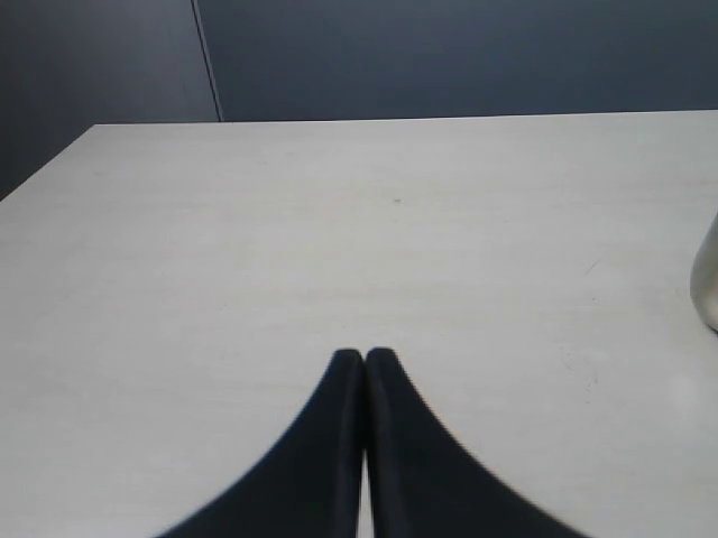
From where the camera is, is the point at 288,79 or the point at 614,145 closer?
the point at 614,145

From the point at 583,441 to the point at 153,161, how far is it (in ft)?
1.74

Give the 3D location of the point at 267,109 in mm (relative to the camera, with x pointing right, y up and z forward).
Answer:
(-153, 231, 948)

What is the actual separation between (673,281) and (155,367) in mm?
378

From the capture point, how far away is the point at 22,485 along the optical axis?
0.30 meters

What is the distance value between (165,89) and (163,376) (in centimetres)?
70.5

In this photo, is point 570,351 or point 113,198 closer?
point 570,351

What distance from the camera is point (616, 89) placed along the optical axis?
88.3 cm

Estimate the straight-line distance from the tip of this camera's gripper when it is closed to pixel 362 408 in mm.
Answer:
25

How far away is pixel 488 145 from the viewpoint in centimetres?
62.7

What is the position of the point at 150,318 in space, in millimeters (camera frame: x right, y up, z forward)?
(-153, -56, 412)

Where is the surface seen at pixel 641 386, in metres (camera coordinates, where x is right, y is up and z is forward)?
(0.171, -0.086, 0.336)

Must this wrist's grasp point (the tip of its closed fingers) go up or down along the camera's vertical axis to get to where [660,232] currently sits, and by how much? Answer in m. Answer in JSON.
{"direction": "up", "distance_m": 0.042}

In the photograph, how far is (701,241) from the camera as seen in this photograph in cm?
45.8

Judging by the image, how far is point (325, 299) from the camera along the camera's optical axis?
1.381ft

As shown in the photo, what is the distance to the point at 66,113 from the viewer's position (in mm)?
981

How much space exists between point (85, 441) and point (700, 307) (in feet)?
1.30

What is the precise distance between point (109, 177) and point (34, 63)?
48.0 centimetres

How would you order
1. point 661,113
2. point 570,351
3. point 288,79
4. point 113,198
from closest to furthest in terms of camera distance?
point 570,351 < point 113,198 < point 661,113 < point 288,79

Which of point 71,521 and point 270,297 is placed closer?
point 71,521

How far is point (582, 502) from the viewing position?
0.28 meters

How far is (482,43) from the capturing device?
33.42 inches

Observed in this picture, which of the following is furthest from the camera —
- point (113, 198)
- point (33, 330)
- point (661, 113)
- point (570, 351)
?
point (661, 113)

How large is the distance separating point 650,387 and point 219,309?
11.57 inches

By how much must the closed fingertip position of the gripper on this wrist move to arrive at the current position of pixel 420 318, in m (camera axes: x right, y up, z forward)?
(0.044, -0.022, 0.276)

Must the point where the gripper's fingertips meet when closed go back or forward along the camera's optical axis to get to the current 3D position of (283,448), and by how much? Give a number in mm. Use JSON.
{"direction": "back", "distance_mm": 42}

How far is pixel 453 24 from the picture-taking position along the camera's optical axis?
0.83 meters
